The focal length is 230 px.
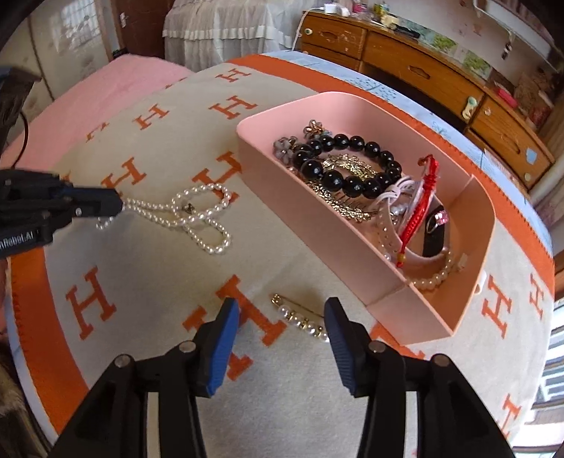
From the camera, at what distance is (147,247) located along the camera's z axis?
14.2 centimetres

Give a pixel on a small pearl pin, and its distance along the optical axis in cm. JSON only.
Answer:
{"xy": [303, 319], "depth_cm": 12.3}

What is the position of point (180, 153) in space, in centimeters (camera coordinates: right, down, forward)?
(-9.5, -7.2, 19.1)

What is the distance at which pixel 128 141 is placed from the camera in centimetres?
20.6

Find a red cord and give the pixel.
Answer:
(418, 211)

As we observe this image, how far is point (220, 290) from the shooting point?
0.425ft

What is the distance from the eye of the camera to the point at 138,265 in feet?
0.440

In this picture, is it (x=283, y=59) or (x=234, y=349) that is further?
(x=283, y=59)

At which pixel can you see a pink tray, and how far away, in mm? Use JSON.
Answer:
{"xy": [340, 248], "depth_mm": 119}

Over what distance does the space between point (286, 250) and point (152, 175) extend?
0.453ft

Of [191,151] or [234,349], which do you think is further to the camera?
[191,151]

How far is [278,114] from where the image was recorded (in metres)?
0.159

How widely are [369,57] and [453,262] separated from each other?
3.073ft

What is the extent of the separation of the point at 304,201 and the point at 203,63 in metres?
1.702

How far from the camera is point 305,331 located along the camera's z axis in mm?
119

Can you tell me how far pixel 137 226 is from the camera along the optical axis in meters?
0.150

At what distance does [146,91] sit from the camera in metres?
0.554

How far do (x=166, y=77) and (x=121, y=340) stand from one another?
857 mm

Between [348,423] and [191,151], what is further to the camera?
[191,151]

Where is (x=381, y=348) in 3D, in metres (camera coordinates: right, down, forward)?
(0.037, 0.043, 0.069)

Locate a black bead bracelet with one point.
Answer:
(351, 166)
